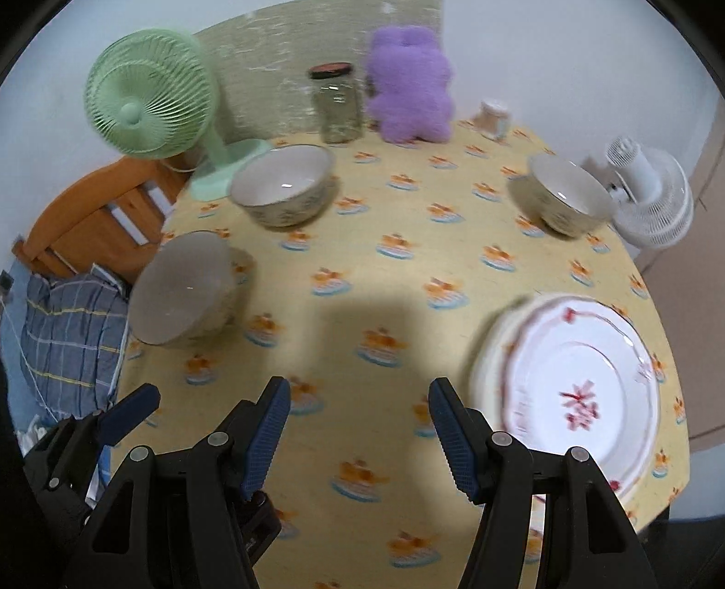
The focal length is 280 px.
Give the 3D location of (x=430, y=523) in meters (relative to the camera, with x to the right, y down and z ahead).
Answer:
(0.054, 0.176, 0.161)

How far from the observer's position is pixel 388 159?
0.398 meters

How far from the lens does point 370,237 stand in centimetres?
31.4

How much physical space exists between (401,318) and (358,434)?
0.361 feet

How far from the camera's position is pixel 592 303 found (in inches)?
7.43

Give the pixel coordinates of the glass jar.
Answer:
(338,104)

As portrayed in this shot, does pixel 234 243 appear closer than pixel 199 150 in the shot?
Yes

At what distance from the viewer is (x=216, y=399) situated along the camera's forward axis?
0.754 feet

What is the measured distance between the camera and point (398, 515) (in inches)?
6.62

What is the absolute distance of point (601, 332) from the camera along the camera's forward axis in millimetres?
185

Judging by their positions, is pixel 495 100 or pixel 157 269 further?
pixel 495 100

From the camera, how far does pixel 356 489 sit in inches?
7.20

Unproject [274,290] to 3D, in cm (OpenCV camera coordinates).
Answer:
(-9.2, -0.5, 28.9)

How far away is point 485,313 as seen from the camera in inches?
9.92

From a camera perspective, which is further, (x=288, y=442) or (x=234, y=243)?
(x=234, y=243)

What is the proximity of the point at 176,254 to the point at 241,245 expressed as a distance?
93mm

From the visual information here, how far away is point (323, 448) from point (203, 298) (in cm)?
19.5
